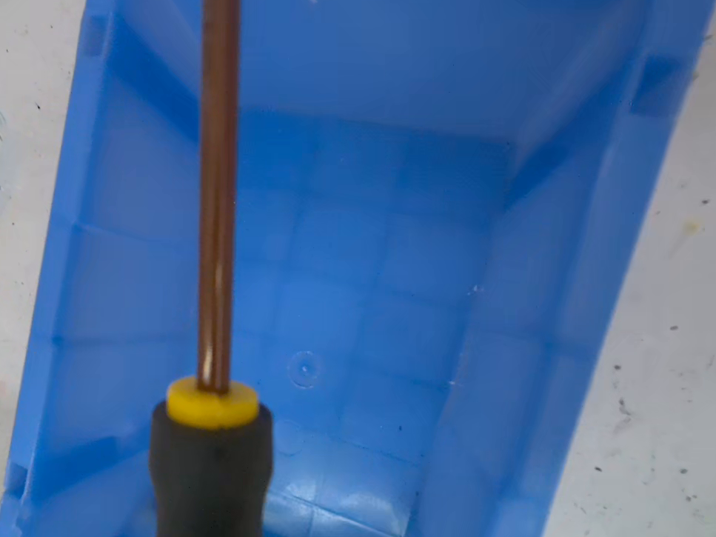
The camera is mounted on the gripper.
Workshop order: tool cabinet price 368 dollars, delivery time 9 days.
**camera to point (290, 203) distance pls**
257 millimetres

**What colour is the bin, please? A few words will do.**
Blue

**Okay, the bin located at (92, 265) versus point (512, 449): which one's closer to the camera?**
Point (512, 449)

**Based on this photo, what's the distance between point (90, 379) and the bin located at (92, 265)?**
45 millimetres

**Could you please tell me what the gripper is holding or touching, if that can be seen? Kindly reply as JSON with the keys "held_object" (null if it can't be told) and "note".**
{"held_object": null, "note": "No gripper fingers are in view; a screwdriver-like tool is in front of the camera, but what holds it can't be seen."}

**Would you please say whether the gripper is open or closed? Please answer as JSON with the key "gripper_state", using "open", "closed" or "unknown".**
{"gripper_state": "unknown"}

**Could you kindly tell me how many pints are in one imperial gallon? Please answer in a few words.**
Eight pints

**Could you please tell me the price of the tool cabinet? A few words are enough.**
368 dollars

